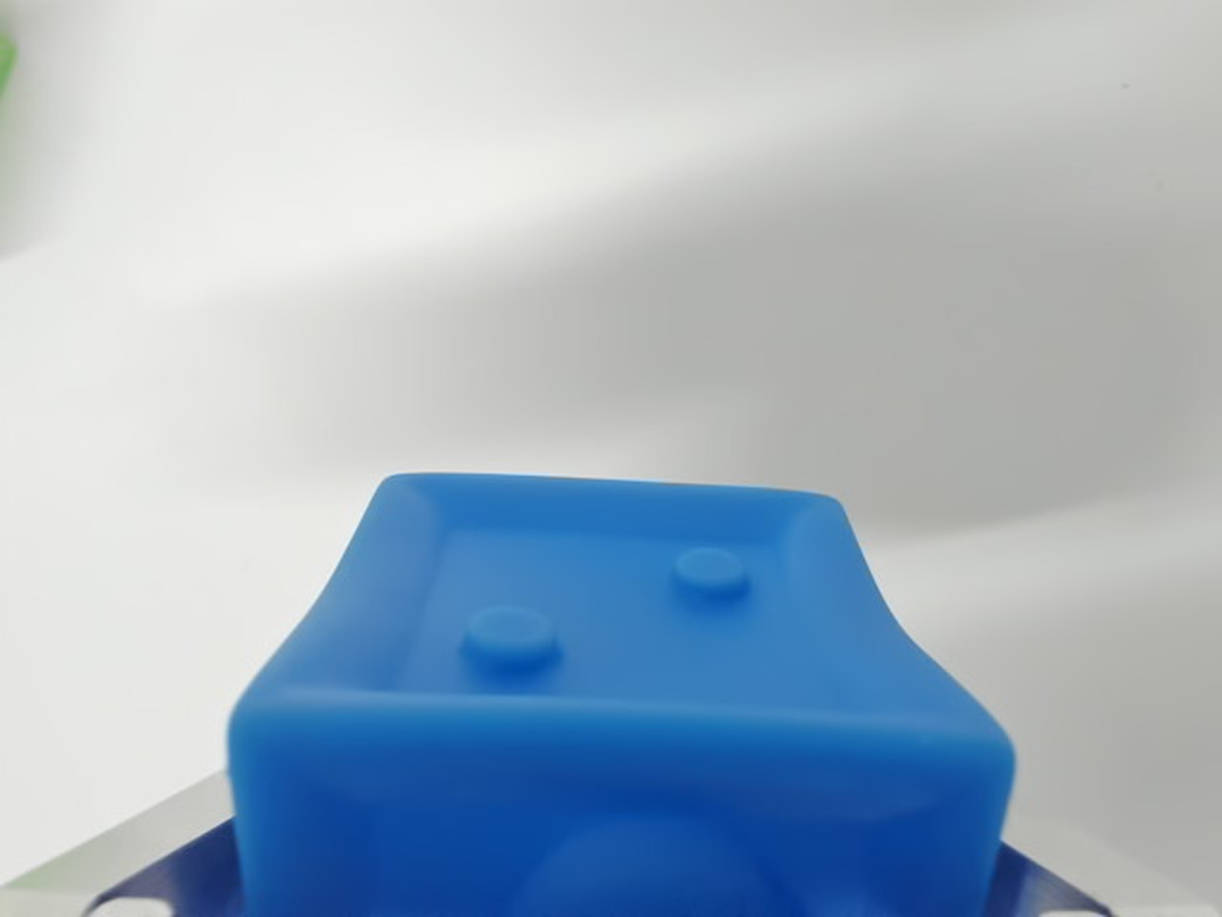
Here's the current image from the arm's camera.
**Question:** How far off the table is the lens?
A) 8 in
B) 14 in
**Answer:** A

